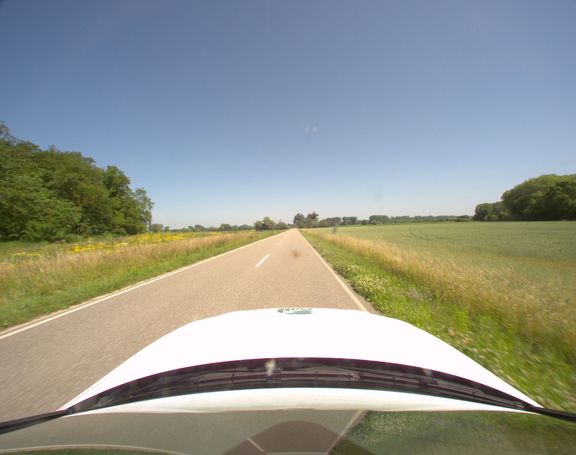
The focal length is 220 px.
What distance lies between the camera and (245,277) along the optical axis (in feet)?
22.3

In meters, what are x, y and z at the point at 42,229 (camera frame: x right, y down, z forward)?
(-37.98, 0.47, 32.78)

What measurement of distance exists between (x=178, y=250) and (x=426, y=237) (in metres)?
28.1

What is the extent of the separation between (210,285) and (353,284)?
3795mm

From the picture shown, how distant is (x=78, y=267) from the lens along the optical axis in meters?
7.99

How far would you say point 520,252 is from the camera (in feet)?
46.5

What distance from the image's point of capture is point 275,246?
1842 cm

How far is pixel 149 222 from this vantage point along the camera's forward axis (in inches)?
2898

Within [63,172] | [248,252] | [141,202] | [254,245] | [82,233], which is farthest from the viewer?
[141,202]

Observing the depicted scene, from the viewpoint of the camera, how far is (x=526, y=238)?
814 inches

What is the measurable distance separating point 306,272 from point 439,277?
12.4 feet

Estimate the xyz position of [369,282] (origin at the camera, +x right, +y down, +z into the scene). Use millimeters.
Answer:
(1888, 1343, 5221)

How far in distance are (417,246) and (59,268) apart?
22254 millimetres

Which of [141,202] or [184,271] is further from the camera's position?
[141,202]

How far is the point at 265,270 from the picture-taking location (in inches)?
310

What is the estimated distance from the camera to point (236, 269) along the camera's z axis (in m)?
8.11

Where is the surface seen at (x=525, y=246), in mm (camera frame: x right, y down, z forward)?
(16958, 1458, 15651)

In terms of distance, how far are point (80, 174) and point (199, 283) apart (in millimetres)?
54854

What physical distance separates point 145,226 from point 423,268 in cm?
8174

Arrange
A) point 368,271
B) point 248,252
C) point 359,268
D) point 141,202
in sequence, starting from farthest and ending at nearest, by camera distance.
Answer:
1. point 141,202
2. point 248,252
3. point 359,268
4. point 368,271

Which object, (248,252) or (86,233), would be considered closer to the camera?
(248,252)

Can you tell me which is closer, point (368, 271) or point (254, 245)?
point (368, 271)

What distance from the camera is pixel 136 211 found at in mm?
59193
